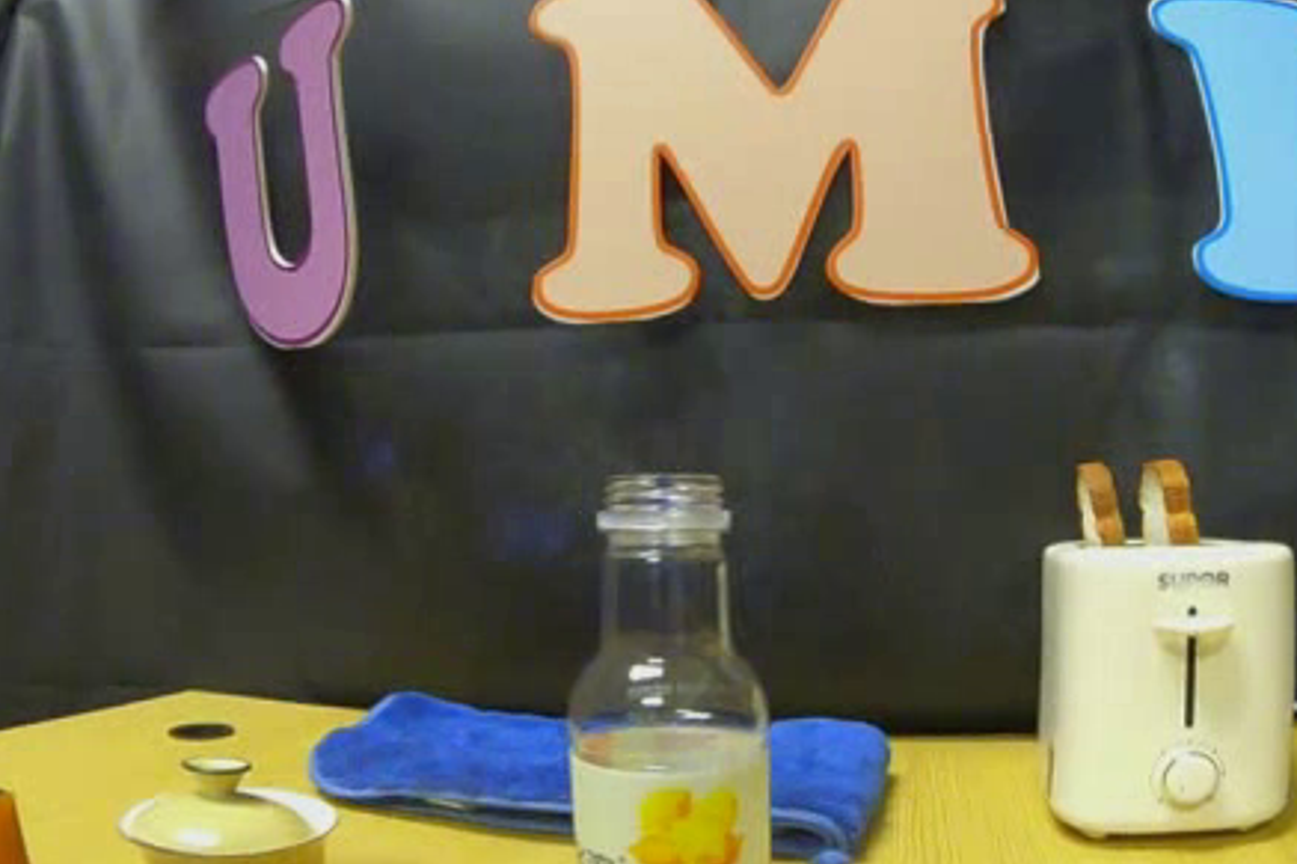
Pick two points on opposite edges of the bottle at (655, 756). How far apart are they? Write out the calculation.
Actual size ≈ 6.1 cm
Endpoints: (572, 759), (765, 753)
Apparent size = √((765 - 572)² + (759 - 753)²) = 193 px
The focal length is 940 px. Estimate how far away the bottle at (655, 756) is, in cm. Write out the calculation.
Distance = focal length · actual size / apparent size = 940 · 6.1 / 193 = 29.7 cm
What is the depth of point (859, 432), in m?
0.716
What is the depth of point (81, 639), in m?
0.841
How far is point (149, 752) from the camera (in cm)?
62.9
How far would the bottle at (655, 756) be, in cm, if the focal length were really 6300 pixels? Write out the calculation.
Distance = focal length · actual size / apparent size = 6300 · 6.1 / 193 = 199.1 cm
